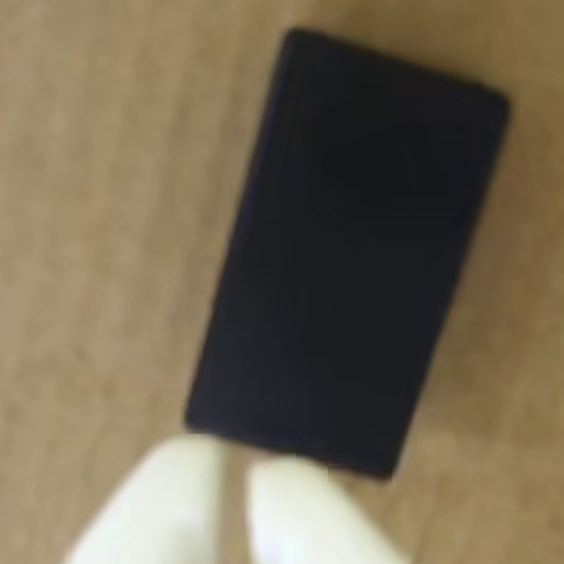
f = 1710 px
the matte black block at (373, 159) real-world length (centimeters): 3.7
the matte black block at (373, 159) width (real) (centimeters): 2.0
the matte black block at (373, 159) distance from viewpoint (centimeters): 15.1
